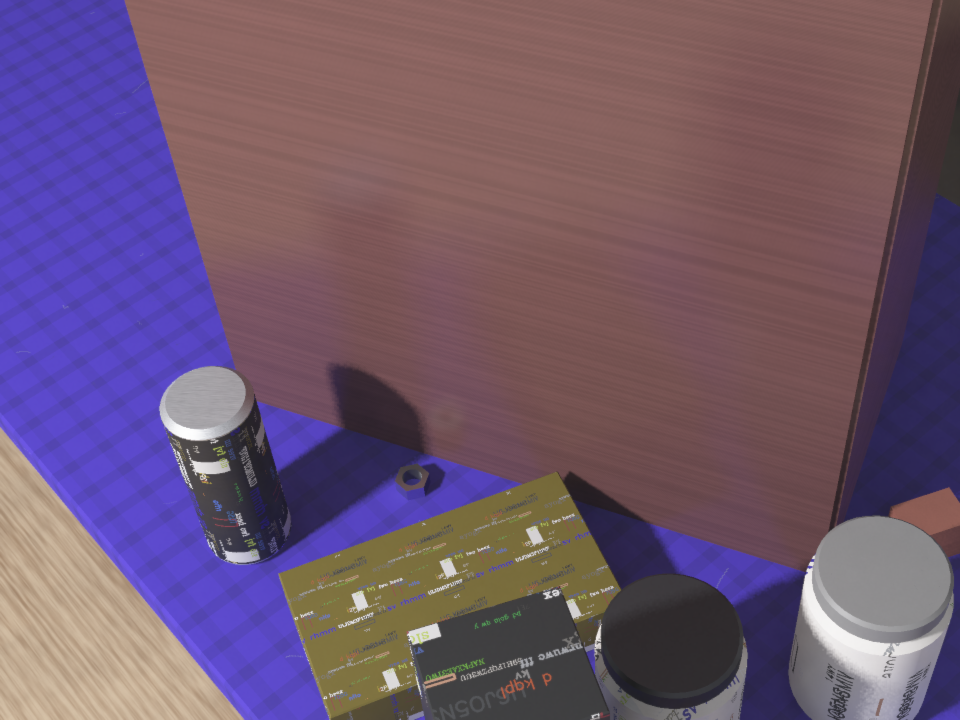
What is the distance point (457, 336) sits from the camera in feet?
2.78

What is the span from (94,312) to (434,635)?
19.67 inches

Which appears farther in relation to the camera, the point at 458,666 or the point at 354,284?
the point at 354,284

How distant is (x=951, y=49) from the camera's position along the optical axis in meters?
0.68

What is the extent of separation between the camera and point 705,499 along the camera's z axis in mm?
864

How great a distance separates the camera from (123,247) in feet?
3.60

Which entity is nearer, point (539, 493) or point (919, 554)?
point (919, 554)

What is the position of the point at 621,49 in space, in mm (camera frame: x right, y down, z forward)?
(62, -135, 643)

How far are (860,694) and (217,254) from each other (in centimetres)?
44.2

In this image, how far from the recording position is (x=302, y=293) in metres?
0.88

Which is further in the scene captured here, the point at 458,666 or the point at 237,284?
the point at 237,284

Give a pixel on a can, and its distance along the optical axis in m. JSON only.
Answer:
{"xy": [227, 463], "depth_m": 0.827}

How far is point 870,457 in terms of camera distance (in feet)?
3.04

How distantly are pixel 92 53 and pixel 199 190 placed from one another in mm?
472

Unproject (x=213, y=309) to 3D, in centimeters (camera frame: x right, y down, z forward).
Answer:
(-18.9, -3.6, 105.0)

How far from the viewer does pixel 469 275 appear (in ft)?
2.63

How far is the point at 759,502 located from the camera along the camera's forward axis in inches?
33.27

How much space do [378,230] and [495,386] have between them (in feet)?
0.41
